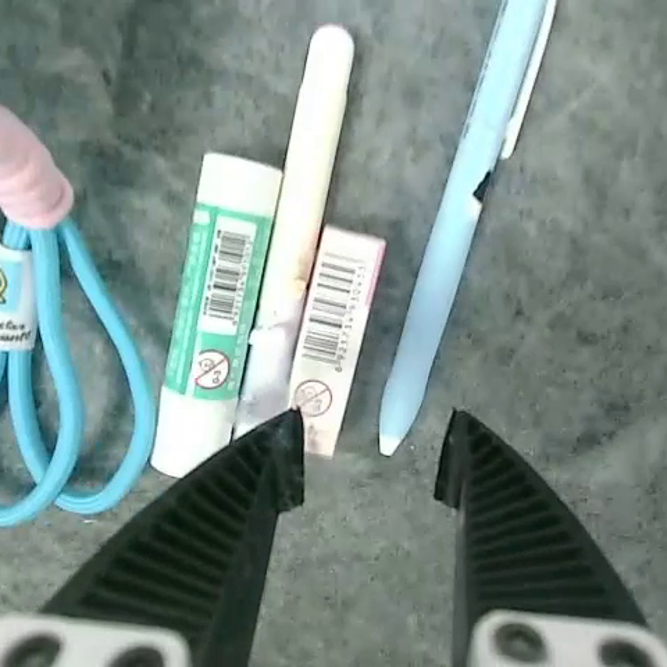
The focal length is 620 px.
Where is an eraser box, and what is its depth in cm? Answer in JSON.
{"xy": [335, 334], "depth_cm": 16.0}
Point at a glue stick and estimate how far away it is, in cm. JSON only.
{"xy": [214, 313], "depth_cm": 15.5}
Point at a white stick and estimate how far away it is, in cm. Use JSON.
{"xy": [307, 181], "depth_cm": 15.7}
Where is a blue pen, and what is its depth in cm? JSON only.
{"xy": [466, 224], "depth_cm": 16.3}
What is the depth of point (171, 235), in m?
0.17
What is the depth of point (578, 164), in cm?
17.1
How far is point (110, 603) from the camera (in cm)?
8.1
